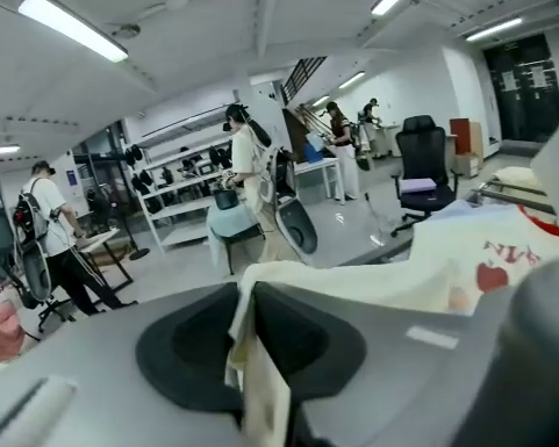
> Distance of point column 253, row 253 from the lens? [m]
2.1
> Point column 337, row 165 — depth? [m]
2.6
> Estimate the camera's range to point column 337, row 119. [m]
2.4
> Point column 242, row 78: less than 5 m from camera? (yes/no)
yes
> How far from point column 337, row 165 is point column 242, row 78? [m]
2.1
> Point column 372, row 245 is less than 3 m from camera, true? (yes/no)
yes
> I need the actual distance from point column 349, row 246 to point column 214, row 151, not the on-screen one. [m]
2.0
